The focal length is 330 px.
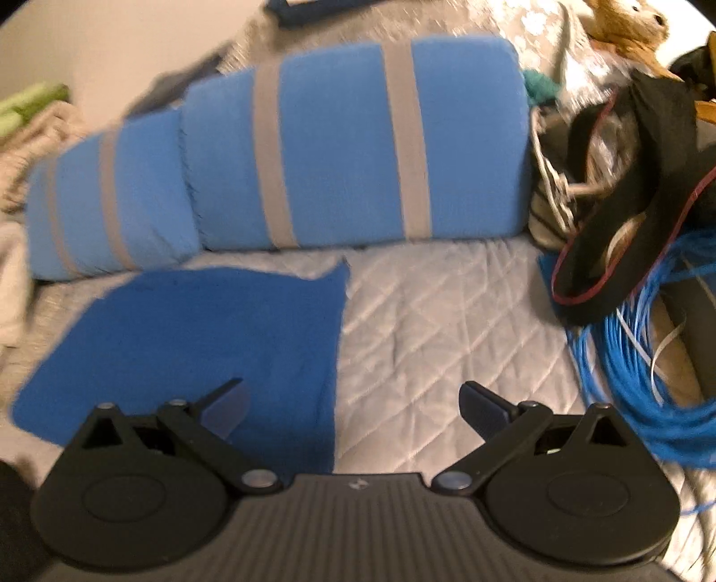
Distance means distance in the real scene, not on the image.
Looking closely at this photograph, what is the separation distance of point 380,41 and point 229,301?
459mm

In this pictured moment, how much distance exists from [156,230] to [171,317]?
254 mm

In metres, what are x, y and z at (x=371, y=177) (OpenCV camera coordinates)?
(0.023, -0.182, 0.465)

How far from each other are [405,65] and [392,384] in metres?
0.435

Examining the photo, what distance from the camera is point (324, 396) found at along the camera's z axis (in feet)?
1.012

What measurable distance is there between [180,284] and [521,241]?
533 mm

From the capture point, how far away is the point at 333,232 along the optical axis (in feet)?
1.711

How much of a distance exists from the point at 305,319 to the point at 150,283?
0.290 meters

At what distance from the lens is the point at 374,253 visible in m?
0.492

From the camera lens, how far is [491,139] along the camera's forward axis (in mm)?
412

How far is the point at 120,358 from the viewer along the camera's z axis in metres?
0.348

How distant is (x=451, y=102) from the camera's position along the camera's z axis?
39.9 centimetres

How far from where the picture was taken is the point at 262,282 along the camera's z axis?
0.461m

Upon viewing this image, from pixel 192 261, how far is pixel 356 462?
50.1 cm

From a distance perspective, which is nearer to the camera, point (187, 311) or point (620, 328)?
point (620, 328)

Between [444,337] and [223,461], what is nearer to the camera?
[223,461]

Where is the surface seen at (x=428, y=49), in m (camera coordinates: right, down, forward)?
(0.108, -0.373, 0.380)

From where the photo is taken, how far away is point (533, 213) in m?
0.449

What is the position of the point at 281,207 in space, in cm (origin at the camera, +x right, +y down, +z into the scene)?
(-11.8, -15.1, 50.9)

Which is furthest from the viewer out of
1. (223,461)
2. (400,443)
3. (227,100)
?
(227,100)

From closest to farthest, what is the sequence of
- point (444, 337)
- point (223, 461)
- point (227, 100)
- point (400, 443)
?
point (223, 461) < point (400, 443) < point (444, 337) < point (227, 100)

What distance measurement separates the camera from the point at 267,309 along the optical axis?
404mm

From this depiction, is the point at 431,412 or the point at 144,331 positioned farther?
the point at 144,331
